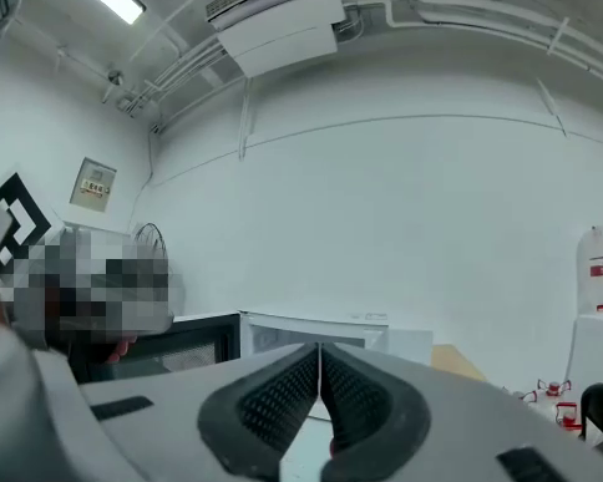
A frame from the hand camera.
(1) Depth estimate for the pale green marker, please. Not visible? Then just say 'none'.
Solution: none
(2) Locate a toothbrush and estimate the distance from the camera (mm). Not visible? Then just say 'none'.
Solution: none
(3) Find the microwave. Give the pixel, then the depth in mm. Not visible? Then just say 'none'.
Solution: (325, 328), 349 millimetres
